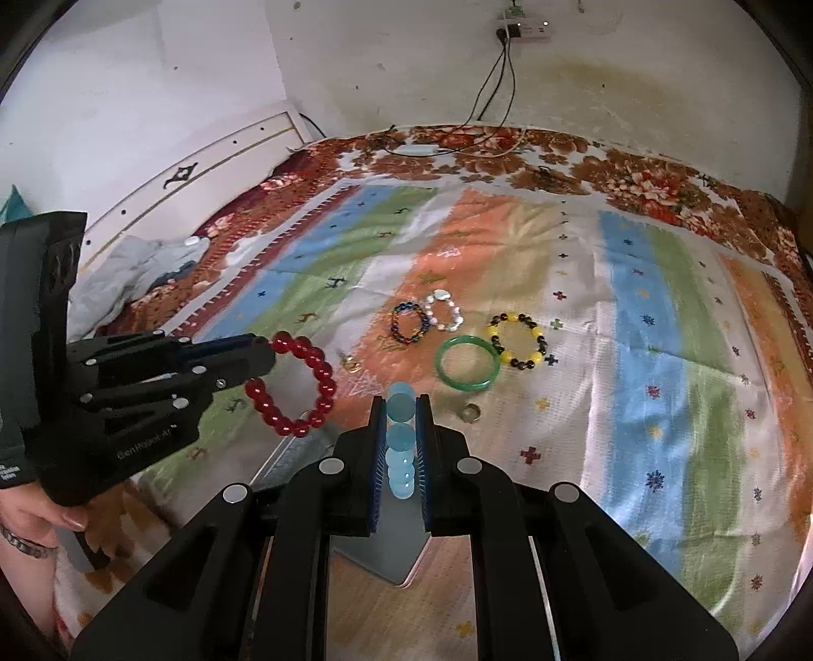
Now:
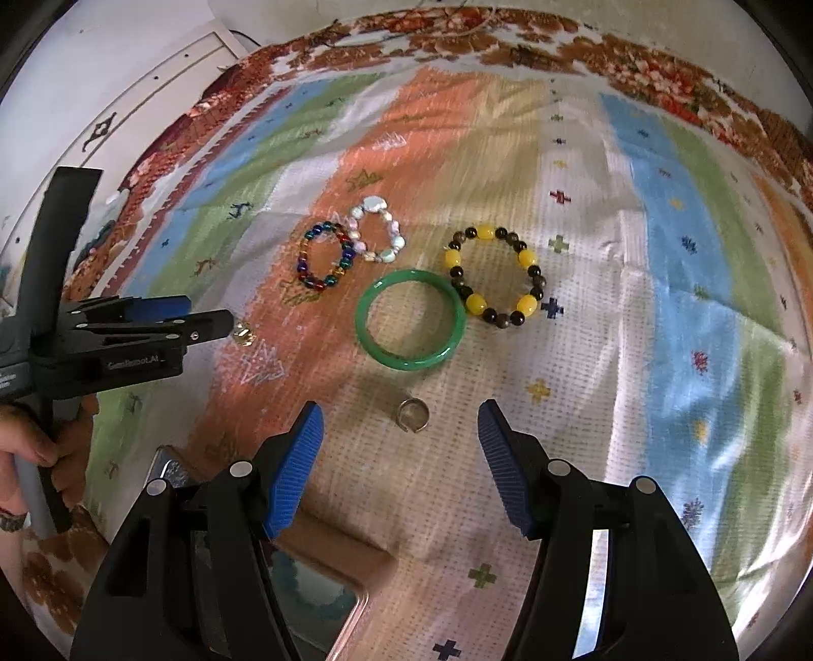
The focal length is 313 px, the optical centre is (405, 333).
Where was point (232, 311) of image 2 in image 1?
[341, 351]
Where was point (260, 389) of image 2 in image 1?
[365, 399]
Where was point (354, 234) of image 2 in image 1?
[429, 312]
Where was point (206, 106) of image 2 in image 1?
[279, 183]
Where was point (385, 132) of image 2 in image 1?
[444, 244]
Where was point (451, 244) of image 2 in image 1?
[491, 323]
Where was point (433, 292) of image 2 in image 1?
[481, 350]
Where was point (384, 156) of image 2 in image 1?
[445, 262]
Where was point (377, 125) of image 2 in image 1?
[437, 236]
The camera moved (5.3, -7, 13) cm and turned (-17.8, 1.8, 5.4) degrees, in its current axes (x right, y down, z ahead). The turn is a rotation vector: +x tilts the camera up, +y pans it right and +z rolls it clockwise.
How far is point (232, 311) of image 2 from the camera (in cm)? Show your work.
Match in image 1: (341, 351)
Lens distortion: too large to triangulate
Depth by eye ~ 24.1 cm
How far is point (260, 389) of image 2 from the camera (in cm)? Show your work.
Match in image 1: (365, 399)
Lens distortion: too large to triangulate
Depth by eye ~ 20.8 cm
